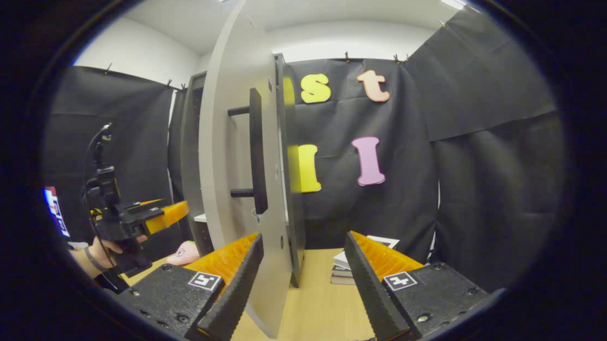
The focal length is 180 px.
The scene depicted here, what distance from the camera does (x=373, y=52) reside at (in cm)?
88.0

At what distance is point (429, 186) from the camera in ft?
2.45

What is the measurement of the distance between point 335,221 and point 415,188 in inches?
17.82

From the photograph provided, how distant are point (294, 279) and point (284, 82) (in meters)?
0.74

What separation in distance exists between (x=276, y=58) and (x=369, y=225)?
921 mm

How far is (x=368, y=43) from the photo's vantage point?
90.3 cm

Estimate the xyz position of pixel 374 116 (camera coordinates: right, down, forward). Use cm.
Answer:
(37.2, -31.7, 82.9)

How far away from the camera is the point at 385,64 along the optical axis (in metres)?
0.82

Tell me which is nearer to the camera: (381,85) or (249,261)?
(249,261)

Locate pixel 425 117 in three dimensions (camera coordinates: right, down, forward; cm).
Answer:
(65.9, -32.1, 74.3)

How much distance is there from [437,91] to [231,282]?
102.8 centimetres

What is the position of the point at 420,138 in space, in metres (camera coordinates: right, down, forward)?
(0.614, -0.189, 0.762)

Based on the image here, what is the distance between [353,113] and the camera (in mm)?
849

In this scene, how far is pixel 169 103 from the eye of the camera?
0.88 m

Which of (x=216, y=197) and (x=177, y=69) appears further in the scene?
(x=177, y=69)

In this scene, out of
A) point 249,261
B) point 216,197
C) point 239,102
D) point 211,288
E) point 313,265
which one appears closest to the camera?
point 211,288

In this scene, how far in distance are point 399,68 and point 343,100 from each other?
0.47 metres

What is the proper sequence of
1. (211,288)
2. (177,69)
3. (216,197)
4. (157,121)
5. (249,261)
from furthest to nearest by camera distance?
1. (177,69)
2. (157,121)
3. (216,197)
4. (249,261)
5. (211,288)

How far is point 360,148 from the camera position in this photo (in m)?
0.83

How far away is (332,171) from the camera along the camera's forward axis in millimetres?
852

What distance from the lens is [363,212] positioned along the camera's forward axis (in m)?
0.82

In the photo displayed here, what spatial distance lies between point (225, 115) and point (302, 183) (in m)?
0.71

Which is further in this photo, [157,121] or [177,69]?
[177,69]
